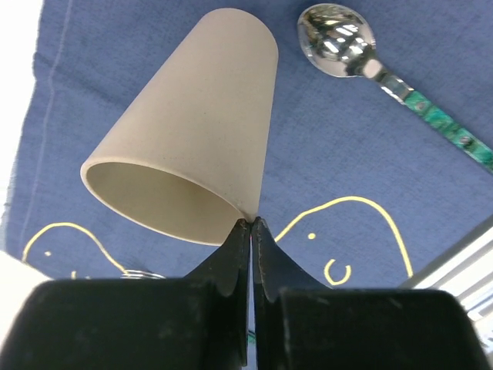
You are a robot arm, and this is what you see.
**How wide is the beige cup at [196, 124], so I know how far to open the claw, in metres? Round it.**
Roughly 0.07 m.

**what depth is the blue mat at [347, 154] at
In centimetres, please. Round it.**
Roughly 26 cm.

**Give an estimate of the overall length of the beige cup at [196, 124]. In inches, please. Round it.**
Roughly 5 in.

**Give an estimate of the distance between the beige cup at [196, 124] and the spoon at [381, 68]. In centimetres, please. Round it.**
Roughly 16 cm.

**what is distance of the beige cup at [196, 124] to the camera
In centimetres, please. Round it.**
Roughly 13 cm.

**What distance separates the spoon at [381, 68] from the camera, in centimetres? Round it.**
Roughly 22 cm.

